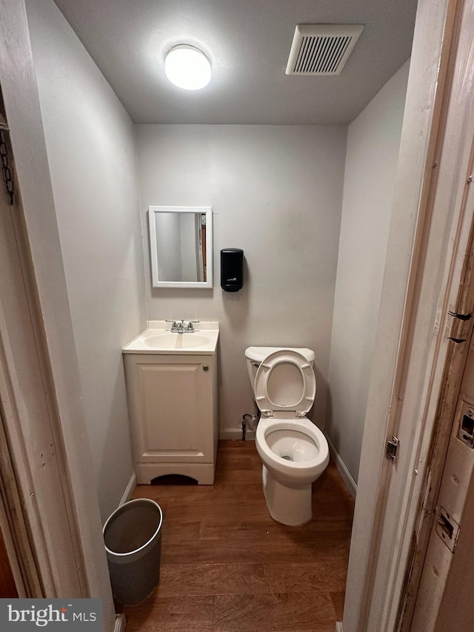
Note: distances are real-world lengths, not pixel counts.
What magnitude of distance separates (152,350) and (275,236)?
115 centimetres

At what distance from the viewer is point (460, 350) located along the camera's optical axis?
0.44 m

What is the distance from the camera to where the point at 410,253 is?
1.77ft

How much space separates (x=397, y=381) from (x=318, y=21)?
1324 mm

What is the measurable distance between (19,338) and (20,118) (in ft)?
1.47

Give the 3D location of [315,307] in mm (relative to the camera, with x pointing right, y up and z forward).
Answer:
(607, 63, 1869)

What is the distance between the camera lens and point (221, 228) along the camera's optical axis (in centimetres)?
175

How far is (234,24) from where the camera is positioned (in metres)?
0.94

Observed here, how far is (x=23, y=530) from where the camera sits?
556 mm

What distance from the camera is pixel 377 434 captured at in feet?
2.18

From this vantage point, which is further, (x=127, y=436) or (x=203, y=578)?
(x=127, y=436)

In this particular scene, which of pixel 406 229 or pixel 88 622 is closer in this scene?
pixel 406 229

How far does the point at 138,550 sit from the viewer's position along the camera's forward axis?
95 cm

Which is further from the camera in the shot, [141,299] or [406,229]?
[141,299]

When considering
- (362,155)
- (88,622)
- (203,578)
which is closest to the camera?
(88,622)

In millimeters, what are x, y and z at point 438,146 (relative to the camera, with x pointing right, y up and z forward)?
(394, 332, 476)

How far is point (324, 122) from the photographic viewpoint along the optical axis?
5.23 feet

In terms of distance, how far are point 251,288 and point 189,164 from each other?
950 mm

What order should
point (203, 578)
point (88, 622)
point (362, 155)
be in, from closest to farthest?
point (88, 622)
point (203, 578)
point (362, 155)

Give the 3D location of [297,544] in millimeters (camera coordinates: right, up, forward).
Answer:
(313, -1188, 1261)

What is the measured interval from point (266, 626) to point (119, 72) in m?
2.53

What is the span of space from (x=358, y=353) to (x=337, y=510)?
0.94 metres

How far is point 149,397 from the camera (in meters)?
1.52
